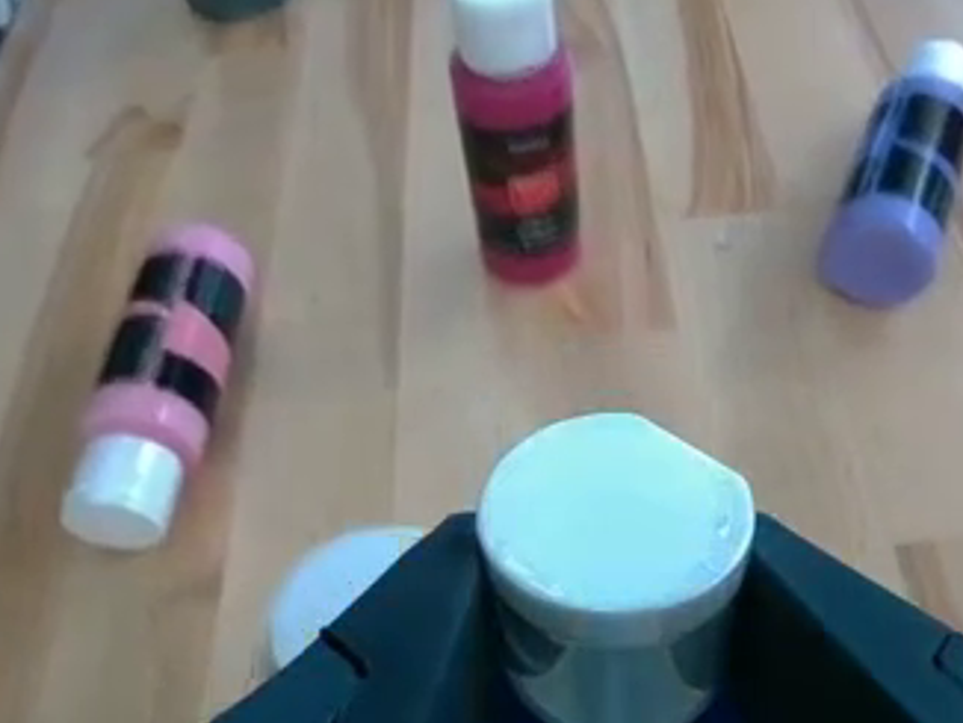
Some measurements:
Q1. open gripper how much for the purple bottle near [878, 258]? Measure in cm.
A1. About 2.9 cm.

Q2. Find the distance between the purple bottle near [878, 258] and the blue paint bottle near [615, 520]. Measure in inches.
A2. About 8.4 in.

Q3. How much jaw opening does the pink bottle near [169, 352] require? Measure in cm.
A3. About 3.1 cm.

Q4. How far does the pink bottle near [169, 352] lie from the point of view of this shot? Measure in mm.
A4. About 268 mm.

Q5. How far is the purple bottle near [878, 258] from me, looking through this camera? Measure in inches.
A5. About 11.0 in.

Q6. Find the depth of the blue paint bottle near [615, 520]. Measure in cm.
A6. About 9.4 cm.

